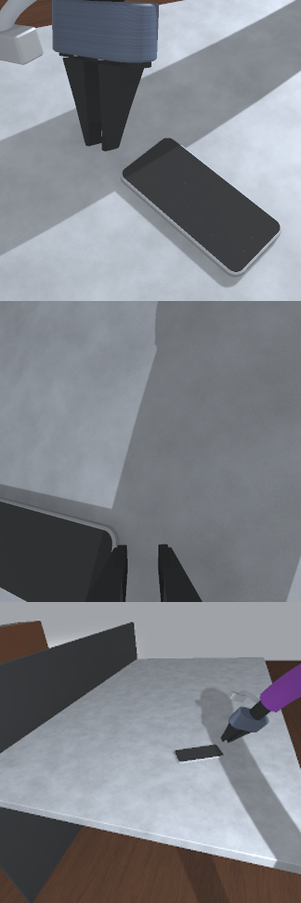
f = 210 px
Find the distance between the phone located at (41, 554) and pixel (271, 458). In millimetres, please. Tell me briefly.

Roughly 183 millimetres.

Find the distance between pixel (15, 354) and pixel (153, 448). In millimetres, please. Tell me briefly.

Roughly 196 millimetres.

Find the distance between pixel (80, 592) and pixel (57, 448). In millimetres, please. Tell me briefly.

Roughly 115 millimetres.

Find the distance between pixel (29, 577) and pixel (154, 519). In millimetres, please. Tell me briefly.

Roughly 119 millimetres.

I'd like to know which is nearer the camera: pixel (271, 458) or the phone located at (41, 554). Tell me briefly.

Pixel (271, 458) is nearer.

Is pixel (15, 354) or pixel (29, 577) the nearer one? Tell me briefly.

Should be pixel (29, 577).

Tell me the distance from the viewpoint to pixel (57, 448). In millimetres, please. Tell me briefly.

186 millimetres from the camera.

